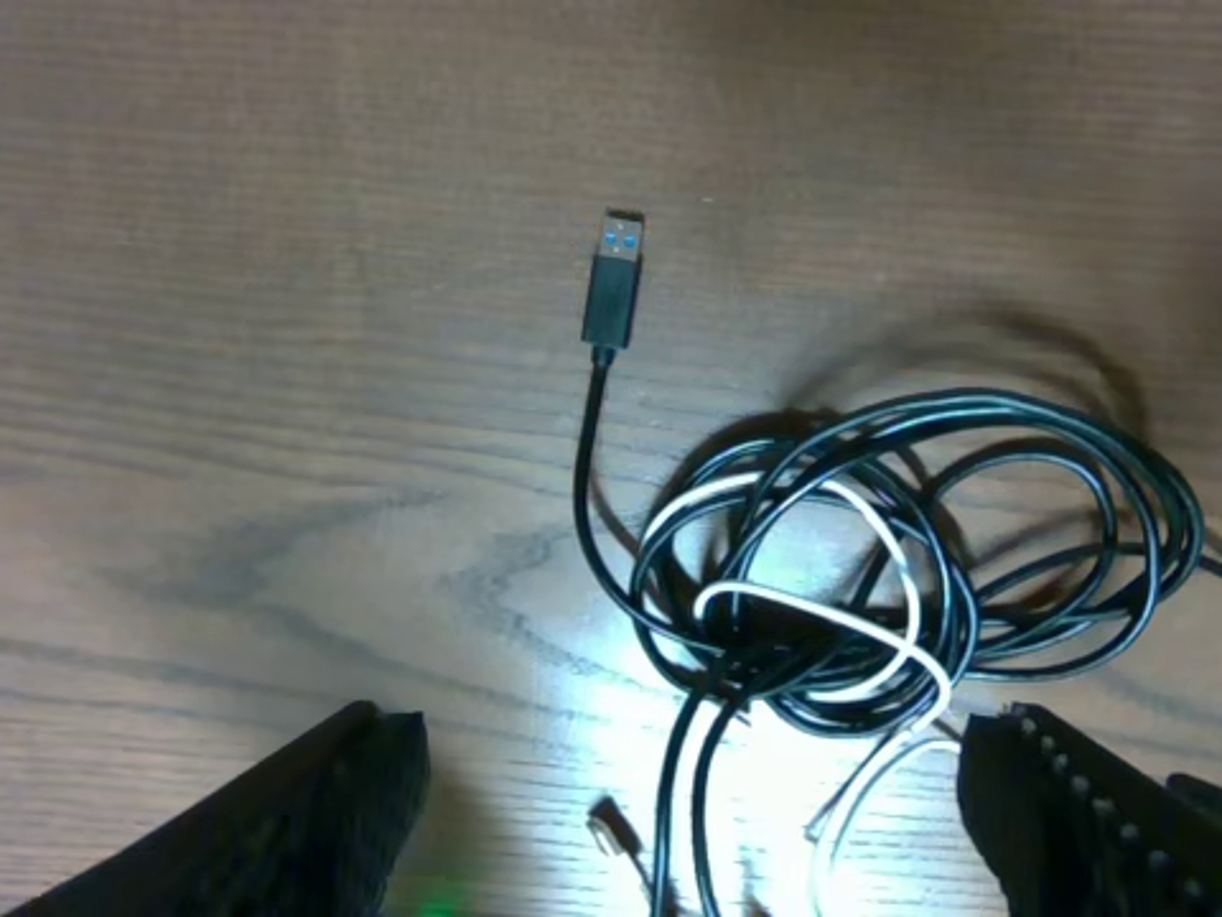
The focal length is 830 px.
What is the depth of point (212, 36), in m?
0.253
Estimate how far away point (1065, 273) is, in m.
0.258
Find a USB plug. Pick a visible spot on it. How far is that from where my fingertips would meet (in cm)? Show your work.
Where the fingertips would meet: at (689, 752), depth ≈ 9.5 cm
USB plug: at (612, 271), depth ≈ 25.7 cm
Forward = object depth − fingertip depth = 25.7 − 9.5 = 16.2 cm
Right of the fingertips ≈ -2.6 cm
Down from the fingertips ≈ -9.2 cm
Total distance = √(forward² + right² + down²) = √(16.2² + (-2.6)² + (-9.2)²) = 18.8 cm
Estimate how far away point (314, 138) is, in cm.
25.8
